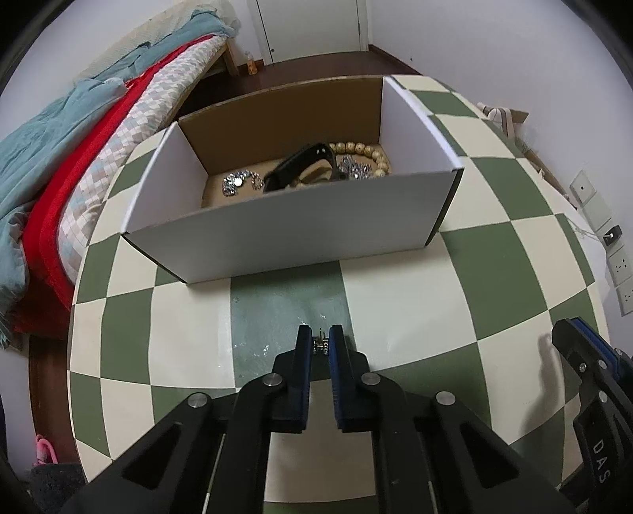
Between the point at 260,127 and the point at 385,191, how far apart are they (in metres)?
0.13

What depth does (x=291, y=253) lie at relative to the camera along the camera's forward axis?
0.455 ft

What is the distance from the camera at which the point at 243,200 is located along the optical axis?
95 millimetres

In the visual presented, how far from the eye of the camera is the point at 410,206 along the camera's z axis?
0.365 feet

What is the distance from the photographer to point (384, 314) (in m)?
0.14

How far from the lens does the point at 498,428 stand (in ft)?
0.31

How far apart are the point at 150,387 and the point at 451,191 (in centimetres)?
22.7

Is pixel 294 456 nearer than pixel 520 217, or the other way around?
pixel 294 456

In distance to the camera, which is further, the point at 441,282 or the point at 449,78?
the point at 449,78

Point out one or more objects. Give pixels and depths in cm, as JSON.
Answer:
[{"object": "earring", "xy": [320, 344], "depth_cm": 13.3}, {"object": "box", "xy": [292, 233], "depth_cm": 12.0}, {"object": "table", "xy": [395, 300], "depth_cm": 13.9}]

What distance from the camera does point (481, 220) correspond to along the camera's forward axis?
0.16 meters

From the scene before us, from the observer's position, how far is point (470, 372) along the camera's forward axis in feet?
0.37

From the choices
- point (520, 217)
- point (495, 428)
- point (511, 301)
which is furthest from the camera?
point (520, 217)

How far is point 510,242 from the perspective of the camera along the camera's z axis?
14.5cm

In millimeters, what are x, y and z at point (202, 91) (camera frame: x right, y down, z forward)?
(-953, -1456, 1432)

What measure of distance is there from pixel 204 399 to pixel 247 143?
195 mm

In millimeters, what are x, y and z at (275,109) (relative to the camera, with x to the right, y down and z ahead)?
(-34, -125, 159)

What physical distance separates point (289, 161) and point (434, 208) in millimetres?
104
